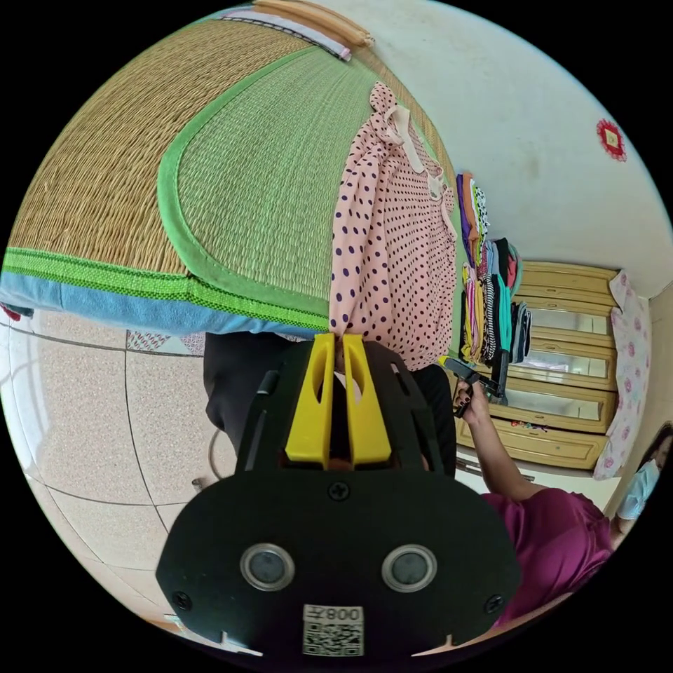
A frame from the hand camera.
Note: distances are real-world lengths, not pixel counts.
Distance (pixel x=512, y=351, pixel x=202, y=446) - 222 cm.
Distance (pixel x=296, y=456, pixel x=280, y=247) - 19 cm.
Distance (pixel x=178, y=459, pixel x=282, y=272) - 104 cm.
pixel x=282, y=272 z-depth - 19 cm.
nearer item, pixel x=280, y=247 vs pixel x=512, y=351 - Pixel x=280, y=247.
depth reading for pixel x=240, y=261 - 16 cm.
